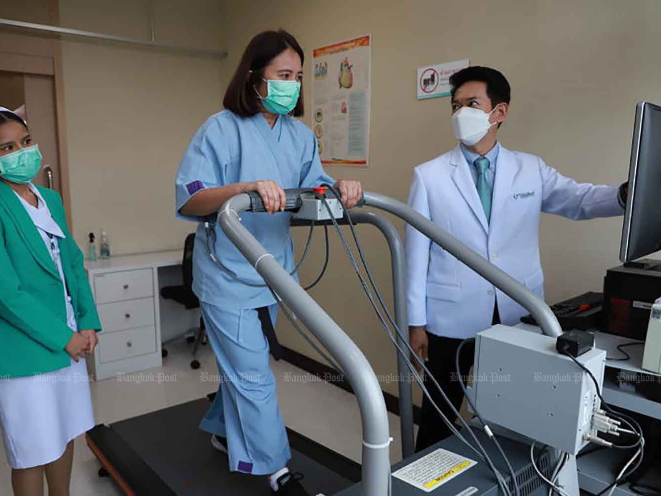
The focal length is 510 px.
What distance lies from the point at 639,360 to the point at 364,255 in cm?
180

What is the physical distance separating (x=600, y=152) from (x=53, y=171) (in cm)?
354

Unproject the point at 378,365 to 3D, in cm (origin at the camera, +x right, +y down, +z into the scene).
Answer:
(29, 70, 301)

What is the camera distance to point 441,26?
253cm

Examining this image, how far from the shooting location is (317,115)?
11.1ft

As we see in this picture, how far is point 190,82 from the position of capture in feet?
13.8

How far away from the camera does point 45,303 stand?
64.1 inches

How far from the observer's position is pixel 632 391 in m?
1.33

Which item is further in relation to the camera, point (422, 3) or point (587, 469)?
point (422, 3)

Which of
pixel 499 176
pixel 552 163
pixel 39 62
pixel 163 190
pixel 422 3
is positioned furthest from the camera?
pixel 163 190

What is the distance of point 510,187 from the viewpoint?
1823mm

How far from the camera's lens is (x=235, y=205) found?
1.05 metres

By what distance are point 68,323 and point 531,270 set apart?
5.41ft

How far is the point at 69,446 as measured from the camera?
1784 millimetres

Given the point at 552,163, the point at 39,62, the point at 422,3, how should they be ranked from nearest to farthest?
the point at 552,163 → the point at 422,3 → the point at 39,62

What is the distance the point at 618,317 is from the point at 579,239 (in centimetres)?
66

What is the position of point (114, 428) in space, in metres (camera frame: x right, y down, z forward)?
(-1.04, 0.87, 2.40)

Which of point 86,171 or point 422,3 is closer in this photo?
point 422,3

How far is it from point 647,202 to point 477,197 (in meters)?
0.65

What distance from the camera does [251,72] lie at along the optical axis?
5.42 ft

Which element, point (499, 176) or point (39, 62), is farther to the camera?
point (39, 62)

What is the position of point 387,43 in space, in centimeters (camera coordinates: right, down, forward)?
(31, -114, 282)

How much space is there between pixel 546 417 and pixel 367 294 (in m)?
0.40
